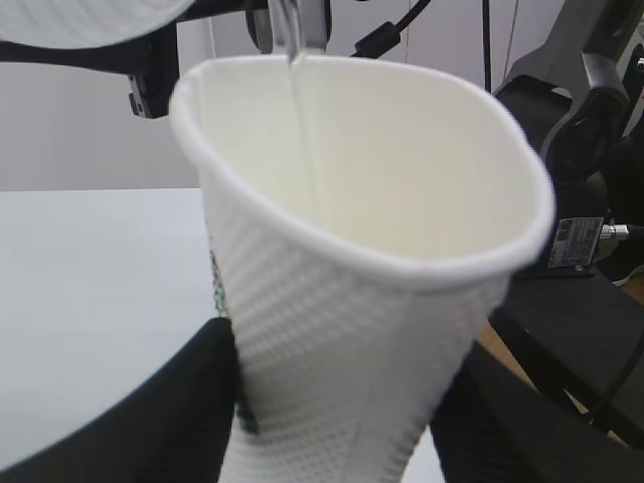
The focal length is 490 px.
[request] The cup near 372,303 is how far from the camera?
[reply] 6.9 centimeters
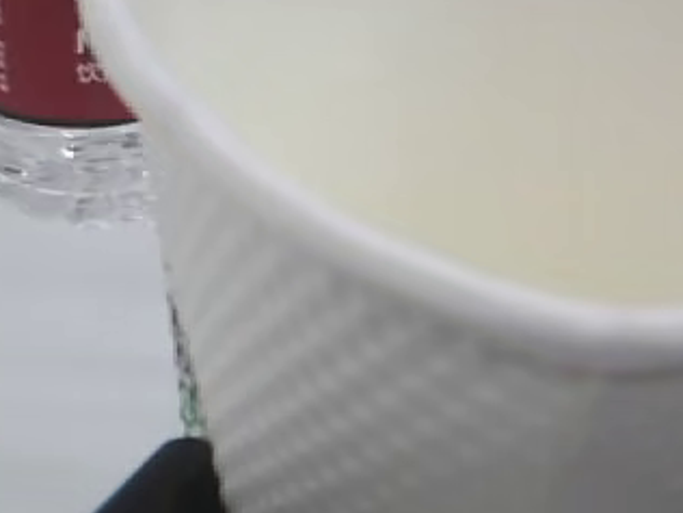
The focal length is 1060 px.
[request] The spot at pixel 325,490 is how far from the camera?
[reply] 8.4 centimeters
